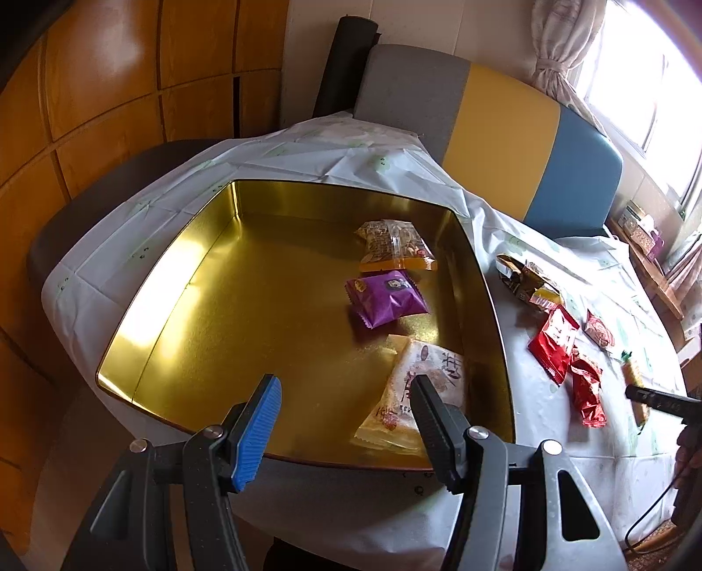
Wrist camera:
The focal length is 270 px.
> Distance from the surface at (x=289, y=153) to the surface at (x=384, y=109)? Give it in inches. Just the number.
23.4
> Find the depth of the surface at (x=234, y=475). Give it in inches. Just the number.
2.3
> how much farther is the surface at (x=270, y=173) compared to the surface at (x=366, y=428)
Give it in inches. Just the number.
9.6
> The surface at (x=440, y=149) or the surface at (x=289, y=153): which one is farther away from the camera?
surface at (x=440, y=149)
> Is the surface at (x=384, y=109) nearer to the camera than the surface at (x=290, y=366), or the other way round?
surface at (x=290, y=366)
> how far away is the surface at (x=234, y=475) from the surface at (x=270, y=173)
Give it in inches. Just the number.
17.5
> dist the surface at (x=366, y=428) to the surface at (x=440, y=149)? Give it in inches. Just the number.
38.4
